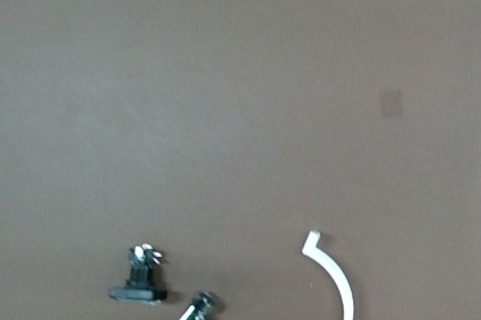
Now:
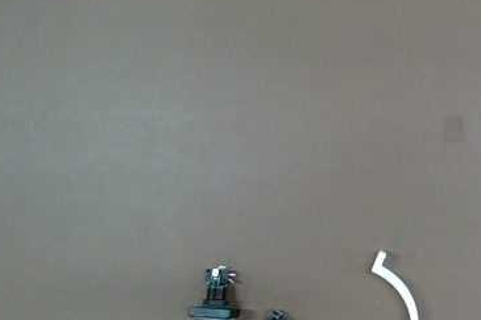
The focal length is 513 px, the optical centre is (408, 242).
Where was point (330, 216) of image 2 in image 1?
[260, 194]
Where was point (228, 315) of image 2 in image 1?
[152, 297]
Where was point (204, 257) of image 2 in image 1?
[128, 235]
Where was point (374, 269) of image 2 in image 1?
[306, 250]
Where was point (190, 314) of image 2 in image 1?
[112, 295]
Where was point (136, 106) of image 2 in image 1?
[54, 72]
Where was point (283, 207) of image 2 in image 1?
[212, 183]
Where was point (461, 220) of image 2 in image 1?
[399, 200]
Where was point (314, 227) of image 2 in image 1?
[244, 205]
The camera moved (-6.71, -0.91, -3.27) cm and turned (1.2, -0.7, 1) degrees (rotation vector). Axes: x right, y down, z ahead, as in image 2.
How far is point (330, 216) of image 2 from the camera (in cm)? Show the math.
Same point in image 1: (260, 194)
Lens distortion: small
Corrected for the turn = (260, 194) rotated by (-1.2, 0.7, -1) degrees = (266, 207)
Parallax in x = 266 - 330 = -64 px
Pixels from centre = 266 - 408 = -142 px
Depth = (focal length * move right - pixels from centre * move ahead) / parallax = (513 * (-6.71) - (-142) * (-3.27)) / (-64) = (-3442.23 - 464.34) / (-64) = -3906.57 / (-64) = 61.0 cm
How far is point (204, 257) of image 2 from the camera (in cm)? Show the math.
Same point in image 1: (128, 235)
Lens distortion: small
Corrected for the turn = (128, 235) rotated by (-1.2, 0.7, -1) degrees = (136, 251)
Parallax in x = 136 - 204 = -68 px
Pixels from centre = 136 - 408 = -272 px
Depth = (focal length * move right - pixels from centre * move ahead) / parallax = (513 * (-6.71) - (-272) * (-3.27)) / (-68) = (-3442.23 - 889.44) / (-68) = -4331.67 / (-68) = 63.7 cm
